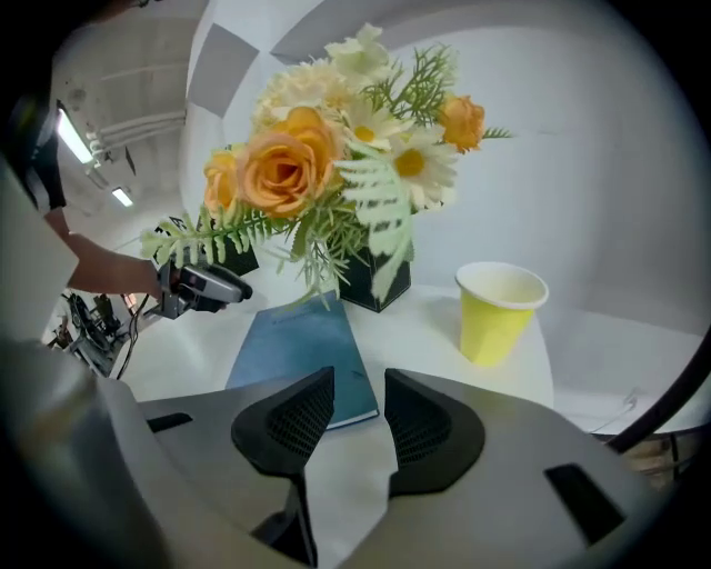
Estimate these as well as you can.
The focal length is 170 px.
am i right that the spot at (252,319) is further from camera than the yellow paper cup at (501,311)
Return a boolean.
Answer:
True
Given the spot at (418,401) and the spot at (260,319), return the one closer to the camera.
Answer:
Of the spot at (418,401) and the spot at (260,319), nearest the camera position is the spot at (418,401).
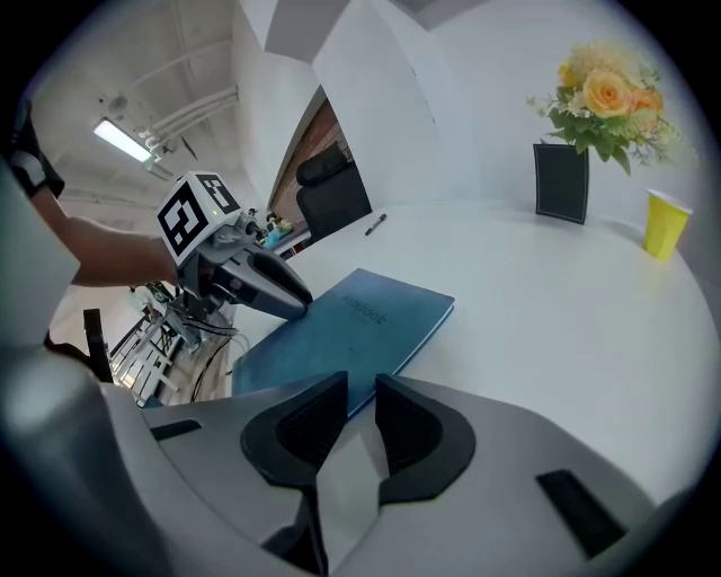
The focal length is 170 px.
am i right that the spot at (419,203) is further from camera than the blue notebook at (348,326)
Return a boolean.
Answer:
True
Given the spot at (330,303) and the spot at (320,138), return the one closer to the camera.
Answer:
Of the spot at (330,303) and the spot at (320,138), nearest the camera position is the spot at (330,303).
